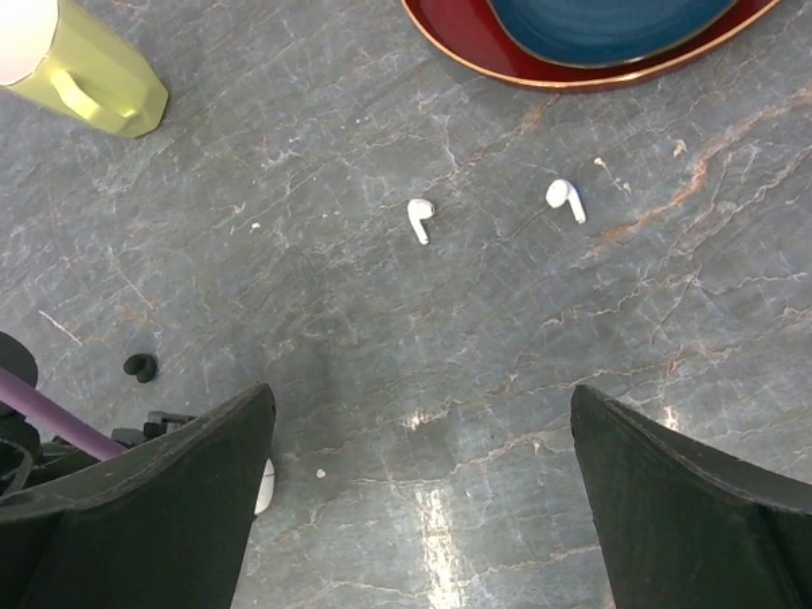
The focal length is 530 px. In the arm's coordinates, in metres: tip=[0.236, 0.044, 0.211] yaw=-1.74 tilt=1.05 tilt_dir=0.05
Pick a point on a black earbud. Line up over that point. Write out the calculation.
Black earbud: at (141, 366)
Where the gripper would land: (534, 397)
Offset right in the image: about -0.326 m
Offset up in the image: about 0.026 m
Image right, in the arm's axes = (cos(yaw), sin(yaw)) = (cos(-1.74), sin(-1.74)) = (-0.168, -0.986)
Image up, in the arm's axes = (-sin(yaw), cos(yaw)) = (0.986, -0.168)
Move = offset right * image right + offset up * image up = -0.326 * (-0.168, -0.986) + 0.026 * (0.986, -0.168) = (0.080, 0.317) m
Goal = tip + move = (0.236, 0.044) + (0.080, 0.317) = (0.316, 0.361) m
Length of the move = sqrt(0.080^2 + 0.317^2) = 0.327 m
Lined up before the move (within 0.02 m)? 0.327 >= 0.02, so no
